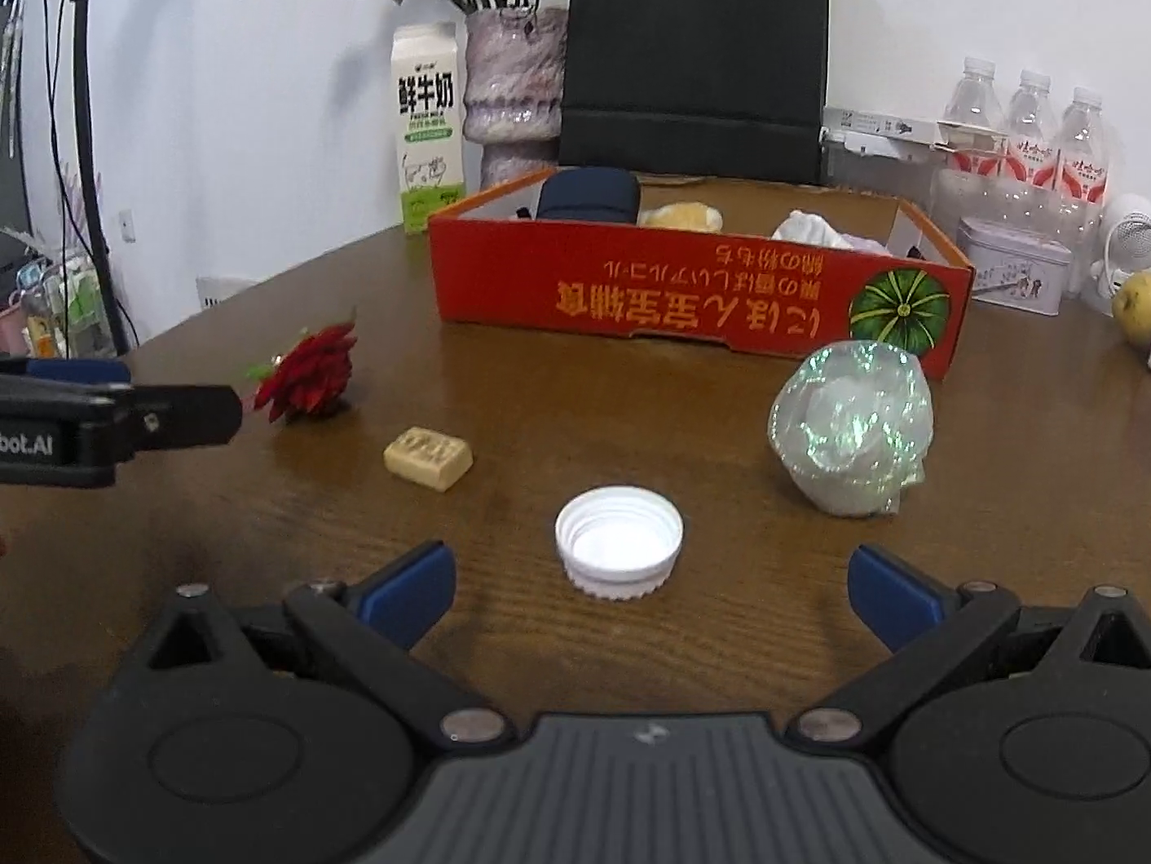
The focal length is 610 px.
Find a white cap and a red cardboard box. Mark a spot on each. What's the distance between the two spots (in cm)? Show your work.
White cap: at (618, 542), depth ≈ 19.0 cm
Red cardboard box: at (653, 298), depth ≈ 34.5 cm
Gap across the image ≈ 10.5 cm
Depth gap = 34.5 - 19.0 = 15.5 cm
Straight-line distance = √(gap across the image² + depth gap²) = √(10.5² + 15.5²) = 18.7 cm
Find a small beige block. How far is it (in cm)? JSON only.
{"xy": [429, 457], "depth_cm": 23.2}
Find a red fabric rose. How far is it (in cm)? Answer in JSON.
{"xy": [310, 375], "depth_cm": 25.8}
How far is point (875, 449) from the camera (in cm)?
19.7
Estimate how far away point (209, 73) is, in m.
0.790
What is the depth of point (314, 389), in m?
0.261
